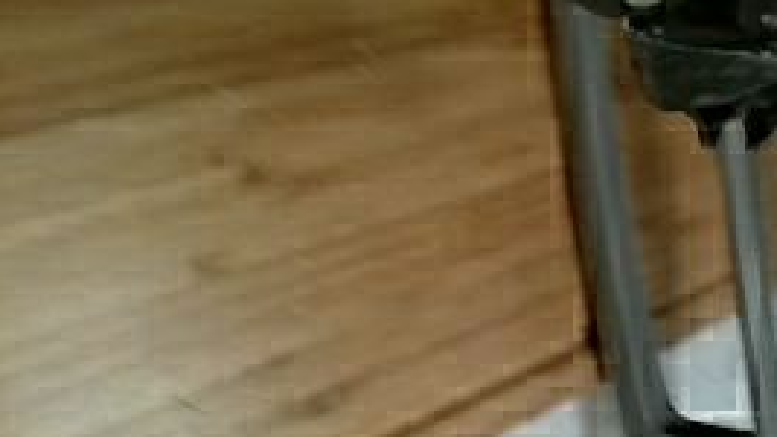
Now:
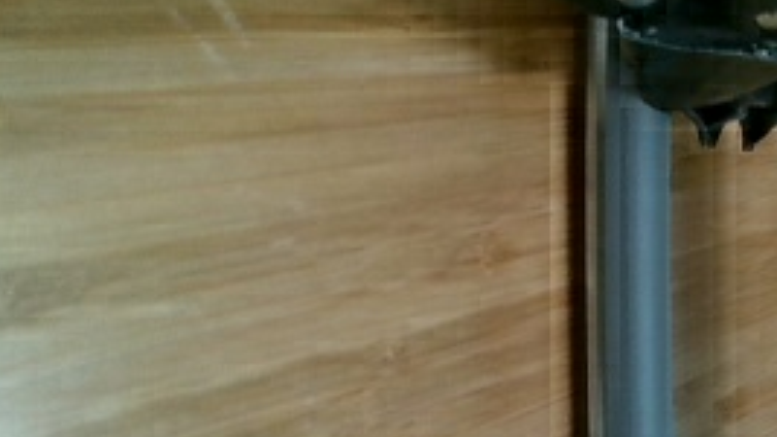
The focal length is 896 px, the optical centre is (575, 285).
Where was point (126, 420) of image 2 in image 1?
[350, 235]
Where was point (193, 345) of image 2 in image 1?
[373, 201]
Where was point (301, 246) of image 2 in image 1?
[414, 152]
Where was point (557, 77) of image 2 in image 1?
[539, 46]
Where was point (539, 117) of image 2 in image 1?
[531, 70]
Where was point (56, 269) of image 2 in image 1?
[313, 171]
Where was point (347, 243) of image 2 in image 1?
[436, 148]
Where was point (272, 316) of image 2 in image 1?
[406, 186]
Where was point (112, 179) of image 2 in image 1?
[329, 130]
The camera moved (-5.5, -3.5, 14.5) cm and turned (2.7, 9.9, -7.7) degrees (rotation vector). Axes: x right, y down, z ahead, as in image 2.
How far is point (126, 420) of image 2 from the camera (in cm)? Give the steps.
In image 1: (350, 235)
Lens distortion: small
Without the rotation = (350, 235) rotated by (-2.7, -9.9, 7.7) degrees = (184, 233)
Parallax in y = 233 − 420 = -187 px
Pixels from centre = 233 − 285 = -52 px
Depth = (focal length × move down − pixels from centre × move ahead) ÷ parallax = (896 × (-3.5) − (-52) × 14.5) ÷ (-187) = (-3136 − (-754)) ÷ (-187) = -2382 ÷ (-187) = 12.7 cm
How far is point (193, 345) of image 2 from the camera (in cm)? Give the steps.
In image 1: (373, 201)
Lens distortion: small
Without the rotation = (373, 201) rotated by (-2.7, -9.9, 7.7) degrees = (215, 202)
Parallax in y = 202 − 345 = -143 px
Pixels from centre = 202 − 285 = -83 px
Depth = (focal length × move down − pixels from centre × move ahead) ÷ parallax = (896 × (-3.5) − (-83) × 14.5) ÷ (-143) = (-3136 − (-1203.5)) ÷ (-143) = -1932.5 ÷ (-143) = 13.5 cm
